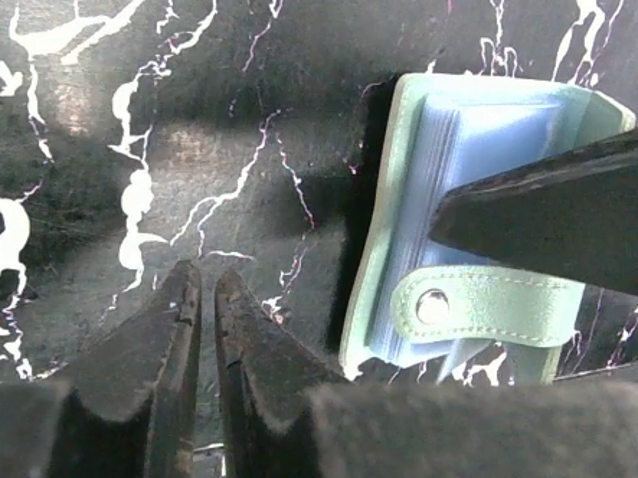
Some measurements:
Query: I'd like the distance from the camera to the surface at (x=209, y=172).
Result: The camera is 0.17 m from the surface at (x=209, y=172).
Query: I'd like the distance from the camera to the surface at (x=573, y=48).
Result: The camera is 0.25 m from the surface at (x=573, y=48).
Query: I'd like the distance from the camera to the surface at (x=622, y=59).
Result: The camera is 0.27 m from the surface at (x=622, y=59).
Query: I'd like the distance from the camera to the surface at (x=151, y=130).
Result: The camera is 0.16 m from the surface at (x=151, y=130).
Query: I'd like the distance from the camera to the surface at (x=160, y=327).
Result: The camera is 0.10 m from the surface at (x=160, y=327).
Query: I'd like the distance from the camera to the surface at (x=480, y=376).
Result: The camera is 0.30 m from the surface at (x=480, y=376).
